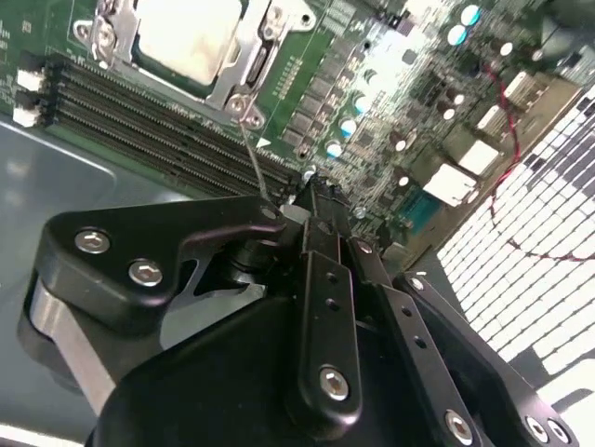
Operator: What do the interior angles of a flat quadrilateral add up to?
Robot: They add up to 360 degrees.
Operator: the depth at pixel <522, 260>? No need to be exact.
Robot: 149 mm
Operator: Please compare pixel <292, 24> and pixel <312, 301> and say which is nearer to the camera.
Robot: Pixel <312, 301>
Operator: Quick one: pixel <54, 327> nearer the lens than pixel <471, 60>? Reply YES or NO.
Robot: YES
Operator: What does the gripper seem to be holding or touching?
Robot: Apparently a thin metal lever.
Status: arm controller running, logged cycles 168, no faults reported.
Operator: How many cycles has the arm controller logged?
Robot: 168 cycles.
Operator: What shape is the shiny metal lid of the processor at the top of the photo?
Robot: It looks roughly square, with part of it cut off by the edge of the photo.
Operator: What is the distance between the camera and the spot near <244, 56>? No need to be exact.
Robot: 179 mm
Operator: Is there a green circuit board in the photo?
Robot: Yes, there is.
